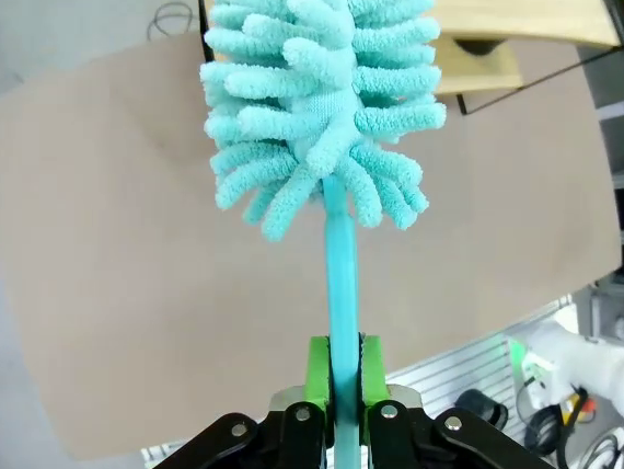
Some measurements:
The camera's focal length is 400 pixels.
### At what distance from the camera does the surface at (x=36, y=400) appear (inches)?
about 48.3 inches

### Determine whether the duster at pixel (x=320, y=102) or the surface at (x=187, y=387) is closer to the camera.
the duster at pixel (x=320, y=102)

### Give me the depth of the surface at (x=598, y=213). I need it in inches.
about 27.9 inches

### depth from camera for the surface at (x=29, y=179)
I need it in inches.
about 19.4 inches

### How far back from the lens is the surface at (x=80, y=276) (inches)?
about 20.2 inches

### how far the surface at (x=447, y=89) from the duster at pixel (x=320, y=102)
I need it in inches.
about 15.9 inches

